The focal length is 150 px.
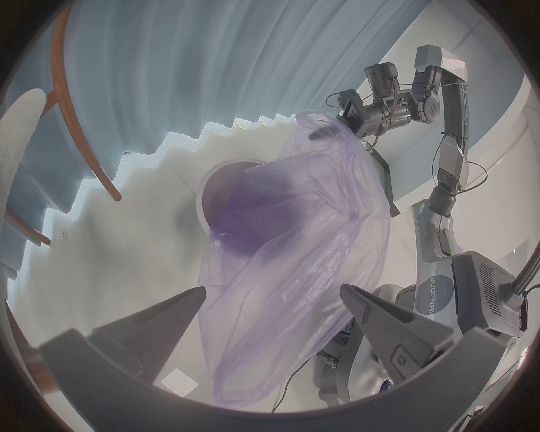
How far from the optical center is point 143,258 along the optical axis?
324 mm

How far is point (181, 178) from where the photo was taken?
482mm

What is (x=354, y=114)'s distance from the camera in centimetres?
23.2

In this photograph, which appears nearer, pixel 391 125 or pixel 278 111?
pixel 391 125

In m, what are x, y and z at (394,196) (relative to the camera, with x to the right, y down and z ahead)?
(1.137, -0.188, 1.070)

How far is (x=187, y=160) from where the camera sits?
0.53 metres

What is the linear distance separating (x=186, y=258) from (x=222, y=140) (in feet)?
1.89

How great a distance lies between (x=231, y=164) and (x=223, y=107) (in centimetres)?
51.8

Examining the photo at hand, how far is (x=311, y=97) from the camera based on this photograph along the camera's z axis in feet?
3.12

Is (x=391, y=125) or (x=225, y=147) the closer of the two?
(x=391, y=125)

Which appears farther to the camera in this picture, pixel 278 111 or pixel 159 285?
pixel 278 111

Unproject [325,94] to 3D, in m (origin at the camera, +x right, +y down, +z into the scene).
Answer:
(0.489, -1.084, 1.000)

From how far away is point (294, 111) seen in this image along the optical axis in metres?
0.98

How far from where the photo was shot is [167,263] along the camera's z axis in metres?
0.35

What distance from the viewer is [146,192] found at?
40.2 centimetres

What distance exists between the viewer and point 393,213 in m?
1.06

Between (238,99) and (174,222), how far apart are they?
23.16 inches

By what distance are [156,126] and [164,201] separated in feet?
0.89

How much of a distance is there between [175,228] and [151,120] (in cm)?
35.9

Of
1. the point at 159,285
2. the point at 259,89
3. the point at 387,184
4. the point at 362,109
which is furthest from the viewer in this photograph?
the point at 387,184

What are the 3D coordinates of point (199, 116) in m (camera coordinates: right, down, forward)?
(-0.271, -0.389, 0.458)

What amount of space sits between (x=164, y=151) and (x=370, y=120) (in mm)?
703

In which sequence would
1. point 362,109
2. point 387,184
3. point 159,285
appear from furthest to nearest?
1. point 387,184
2. point 159,285
3. point 362,109
